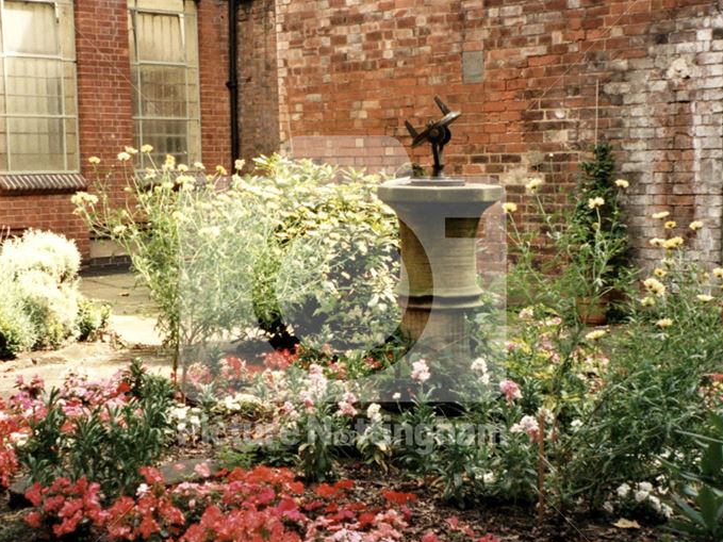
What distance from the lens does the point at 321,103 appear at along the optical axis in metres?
11.8

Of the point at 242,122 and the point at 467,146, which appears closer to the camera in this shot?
the point at 467,146

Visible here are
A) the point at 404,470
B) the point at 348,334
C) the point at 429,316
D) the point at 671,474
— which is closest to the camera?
the point at 671,474

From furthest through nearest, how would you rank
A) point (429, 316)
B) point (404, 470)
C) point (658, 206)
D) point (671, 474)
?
point (658, 206)
point (429, 316)
point (404, 470)
point (671, 474)

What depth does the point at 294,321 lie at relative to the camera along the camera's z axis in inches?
296

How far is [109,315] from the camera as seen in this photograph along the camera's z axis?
9.29 m

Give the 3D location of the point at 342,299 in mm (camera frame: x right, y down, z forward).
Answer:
(-136, 205, 7426)

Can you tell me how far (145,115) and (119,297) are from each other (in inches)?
165

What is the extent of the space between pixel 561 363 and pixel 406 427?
2.80 ft

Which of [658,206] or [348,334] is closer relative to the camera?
[348,334]

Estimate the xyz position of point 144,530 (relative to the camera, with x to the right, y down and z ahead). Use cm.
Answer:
(-80, 96, 384)

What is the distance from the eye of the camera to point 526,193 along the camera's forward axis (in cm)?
1037

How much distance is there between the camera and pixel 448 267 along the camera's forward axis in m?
5.79

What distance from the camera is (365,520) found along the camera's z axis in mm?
3974

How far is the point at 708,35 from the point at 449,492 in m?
6.05

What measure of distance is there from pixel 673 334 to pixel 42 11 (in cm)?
1132

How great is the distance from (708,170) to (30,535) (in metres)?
6.76

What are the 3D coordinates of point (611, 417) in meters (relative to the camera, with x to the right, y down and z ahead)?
(0.96, 0.56, 4.02)

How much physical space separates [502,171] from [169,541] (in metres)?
7.15

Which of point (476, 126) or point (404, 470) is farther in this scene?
point (476, 126)

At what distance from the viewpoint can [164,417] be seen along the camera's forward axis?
4903 millimetres

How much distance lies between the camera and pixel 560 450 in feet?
13.7

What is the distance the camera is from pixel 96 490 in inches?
165
